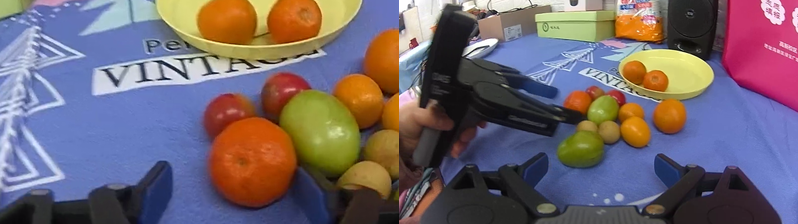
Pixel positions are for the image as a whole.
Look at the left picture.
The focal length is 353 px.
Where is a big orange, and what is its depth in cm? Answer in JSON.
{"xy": [251, 162], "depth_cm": 15.1}
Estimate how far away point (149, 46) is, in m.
0.277
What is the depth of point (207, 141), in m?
0.197
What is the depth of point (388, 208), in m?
0.090
